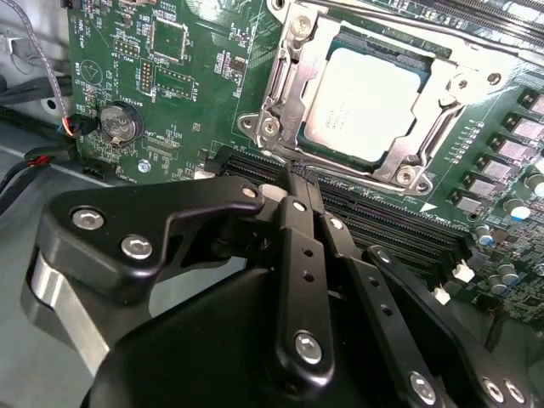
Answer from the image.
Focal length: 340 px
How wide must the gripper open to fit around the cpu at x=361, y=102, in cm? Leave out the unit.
4.4
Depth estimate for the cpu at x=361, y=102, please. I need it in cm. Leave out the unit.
14.5
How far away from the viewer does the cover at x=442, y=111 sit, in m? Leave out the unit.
0.143
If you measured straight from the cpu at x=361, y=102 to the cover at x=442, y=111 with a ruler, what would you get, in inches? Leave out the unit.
1.4
